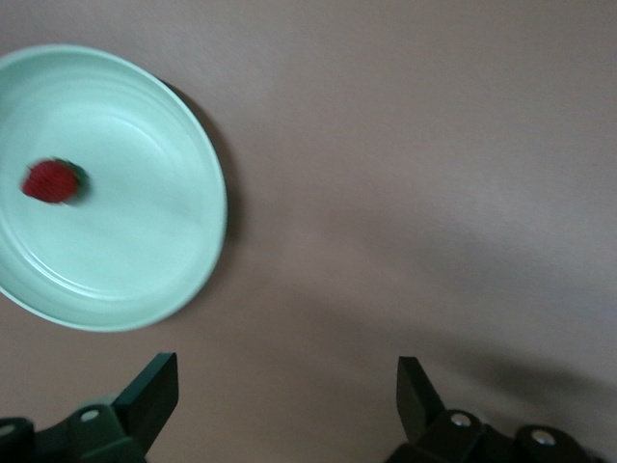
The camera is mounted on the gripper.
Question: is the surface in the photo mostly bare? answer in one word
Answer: yes

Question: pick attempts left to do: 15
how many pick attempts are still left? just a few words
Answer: 15 pick attempts

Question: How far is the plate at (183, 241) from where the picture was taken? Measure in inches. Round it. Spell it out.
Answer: Eleven inches.

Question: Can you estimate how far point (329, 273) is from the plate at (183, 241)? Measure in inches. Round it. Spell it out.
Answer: Four inches.

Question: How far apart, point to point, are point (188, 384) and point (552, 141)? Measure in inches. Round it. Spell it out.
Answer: Fourteen inches.

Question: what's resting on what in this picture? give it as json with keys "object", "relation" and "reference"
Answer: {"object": "strawberry", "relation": "on", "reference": "plate"}

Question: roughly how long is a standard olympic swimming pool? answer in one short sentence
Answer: an olympic swimming pool is 50 metres long.

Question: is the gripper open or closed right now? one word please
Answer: open

